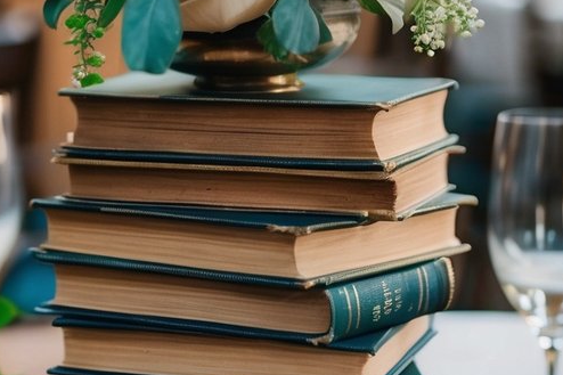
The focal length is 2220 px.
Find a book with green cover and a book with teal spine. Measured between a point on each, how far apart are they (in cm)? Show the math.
Book with green cover: at (254, 238), depth ≈ 97.1 cm
Book with teal spine: at (251, 298), depth ≈ 97.5 cm
Gap across the image ≈ 2.6 cm
Depth gap = 97.5 - 97.1 = 0.4 cm
Distance = √(gap across the image² + depth gap²) = √(2.6² + 0.4²) = 2.6 cm
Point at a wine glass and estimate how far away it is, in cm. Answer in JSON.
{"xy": [548, 268], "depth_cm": 120.2}
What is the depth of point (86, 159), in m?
0.994
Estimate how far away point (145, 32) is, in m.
0.924
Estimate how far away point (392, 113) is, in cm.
99.1
